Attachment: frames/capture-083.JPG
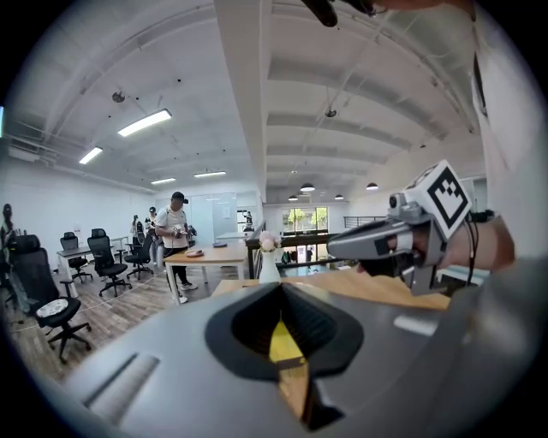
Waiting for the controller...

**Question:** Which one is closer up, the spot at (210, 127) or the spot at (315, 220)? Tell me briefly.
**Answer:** Pretty sure it's the spot at (210, 127).

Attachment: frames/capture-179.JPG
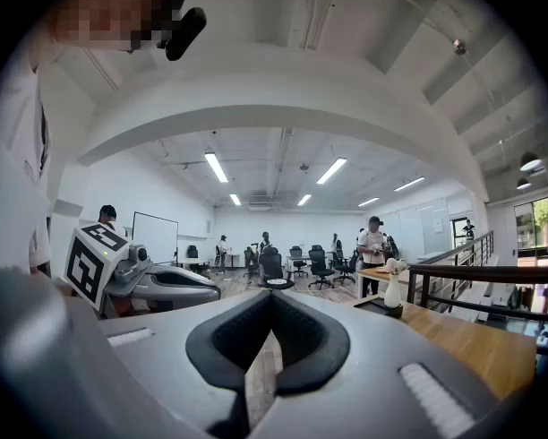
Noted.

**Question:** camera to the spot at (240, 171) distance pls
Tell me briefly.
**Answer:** It's roughly 4.00 metres from the lens.

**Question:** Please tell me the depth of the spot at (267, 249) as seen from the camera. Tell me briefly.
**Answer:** Roughly 2.96 metres from the viewpoint.

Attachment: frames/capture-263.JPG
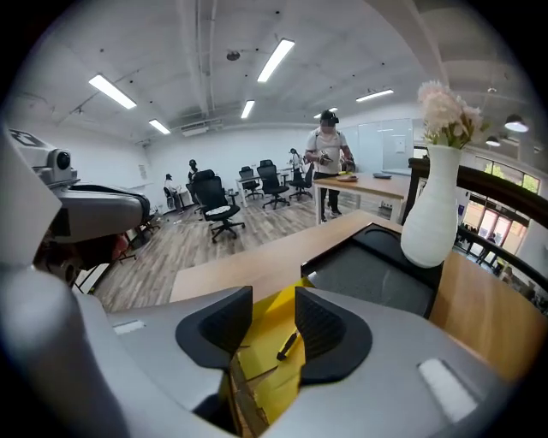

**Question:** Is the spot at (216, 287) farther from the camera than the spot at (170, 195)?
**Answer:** nope

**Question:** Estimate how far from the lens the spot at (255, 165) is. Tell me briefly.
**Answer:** Roughly 5.10 metres.

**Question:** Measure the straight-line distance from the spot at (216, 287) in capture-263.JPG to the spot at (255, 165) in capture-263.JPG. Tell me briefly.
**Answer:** Looks like 5.46 metres.

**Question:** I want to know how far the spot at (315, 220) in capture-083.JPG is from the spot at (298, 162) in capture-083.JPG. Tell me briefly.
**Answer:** About 2.77 metres apart.

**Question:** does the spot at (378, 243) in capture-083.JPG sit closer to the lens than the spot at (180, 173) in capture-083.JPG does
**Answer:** yep

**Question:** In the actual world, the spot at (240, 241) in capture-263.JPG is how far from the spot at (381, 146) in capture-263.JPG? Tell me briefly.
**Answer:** About 5.35 metres apart.

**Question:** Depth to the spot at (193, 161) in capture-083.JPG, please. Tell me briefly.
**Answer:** Approximately 4.32 metres.

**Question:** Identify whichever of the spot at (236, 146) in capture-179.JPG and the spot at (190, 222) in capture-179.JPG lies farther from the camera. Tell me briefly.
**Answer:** The spot at (190, 222) in capture-179.JPG is farther.

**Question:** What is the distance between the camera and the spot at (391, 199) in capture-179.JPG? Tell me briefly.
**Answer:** I'd say 4.83 metres.

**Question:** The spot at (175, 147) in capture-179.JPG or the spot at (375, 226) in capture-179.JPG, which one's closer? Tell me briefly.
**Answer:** The spot at (375, 226) in capture-179.JPG sits closer.

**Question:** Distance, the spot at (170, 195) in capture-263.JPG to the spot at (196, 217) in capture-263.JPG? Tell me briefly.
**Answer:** Looks like 1.95 metres.

